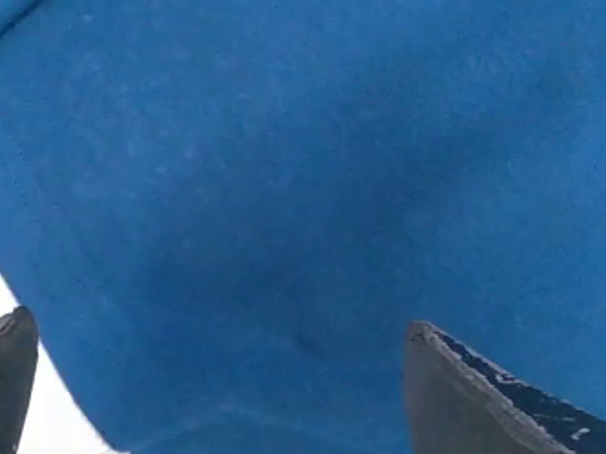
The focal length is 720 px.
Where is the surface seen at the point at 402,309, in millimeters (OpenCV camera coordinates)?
(29, 24, 214)

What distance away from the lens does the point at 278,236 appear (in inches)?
8.19

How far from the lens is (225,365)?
21.0 cm

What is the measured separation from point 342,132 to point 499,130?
45 millimetres

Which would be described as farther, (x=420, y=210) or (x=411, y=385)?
(x=420, y=210)

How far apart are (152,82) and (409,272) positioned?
0.304 feet

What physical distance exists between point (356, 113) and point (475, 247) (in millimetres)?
52

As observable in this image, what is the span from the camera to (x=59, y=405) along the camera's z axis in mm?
214

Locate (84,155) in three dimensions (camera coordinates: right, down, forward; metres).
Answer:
(-0.064, -0.021, 0.204)

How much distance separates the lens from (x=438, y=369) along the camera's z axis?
126 millimetres

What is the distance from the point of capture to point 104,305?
0.207 m

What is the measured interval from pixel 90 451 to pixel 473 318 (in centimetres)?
12.4

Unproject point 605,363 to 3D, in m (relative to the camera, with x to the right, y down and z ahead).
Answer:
(0.090, 0.041, 0.219)

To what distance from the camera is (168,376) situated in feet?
0.683

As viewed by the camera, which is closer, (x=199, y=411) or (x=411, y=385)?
(x=411, y=385)

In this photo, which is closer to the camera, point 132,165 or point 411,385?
point 411,385

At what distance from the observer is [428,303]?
0.703ft

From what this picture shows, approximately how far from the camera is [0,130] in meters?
0.203

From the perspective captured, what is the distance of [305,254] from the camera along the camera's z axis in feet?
0.687

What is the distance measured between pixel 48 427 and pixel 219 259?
7.6cm

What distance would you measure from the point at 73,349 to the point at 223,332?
0.045m
